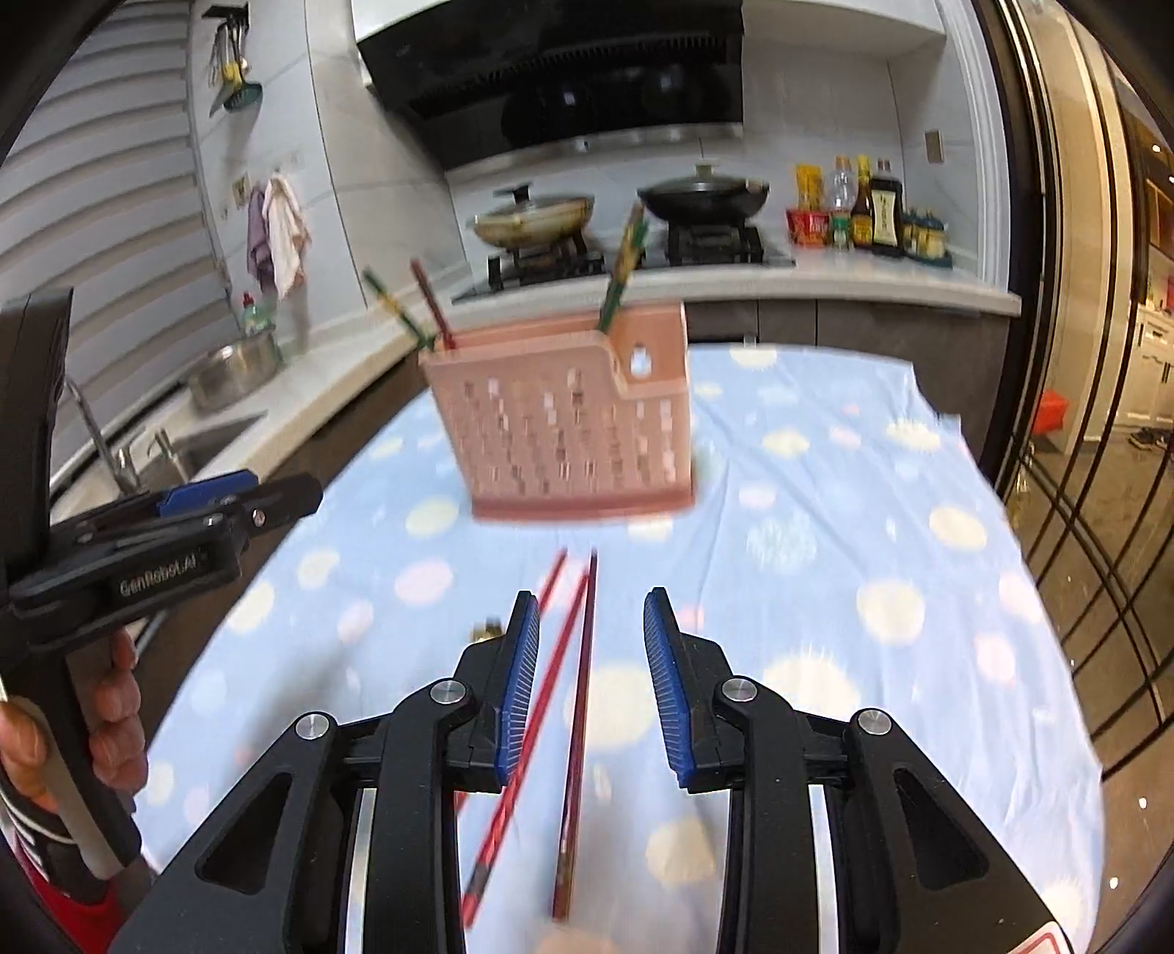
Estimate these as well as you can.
**In camera terms, the target is the pink holder near (565, 434): what left/right, up/down and forward/back move should the spotted blue cloth near (843, 514) make to get there?**
210 mm to the left; 56 mm up; 3 mm forward

**Looking at this image, is the pink holder near (565, 434) narrow enough for a gripper whose fingers open to 90 mm? Answer yes or no.**
no

